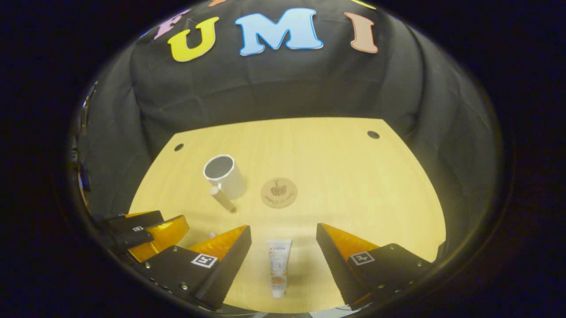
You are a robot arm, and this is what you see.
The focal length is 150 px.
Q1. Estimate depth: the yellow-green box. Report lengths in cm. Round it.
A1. not in view

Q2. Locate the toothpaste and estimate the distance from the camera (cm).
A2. 278,267, 21 centimeters

